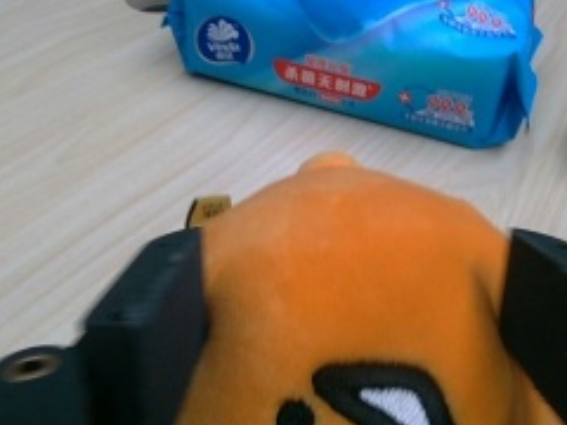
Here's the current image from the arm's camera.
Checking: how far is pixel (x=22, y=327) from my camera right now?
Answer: It's 20.6 cm away.
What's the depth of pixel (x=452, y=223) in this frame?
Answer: Roughly 11.4 cm from the viewpoint.
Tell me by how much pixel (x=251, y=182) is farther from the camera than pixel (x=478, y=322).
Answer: I'd say 16.3 cm.
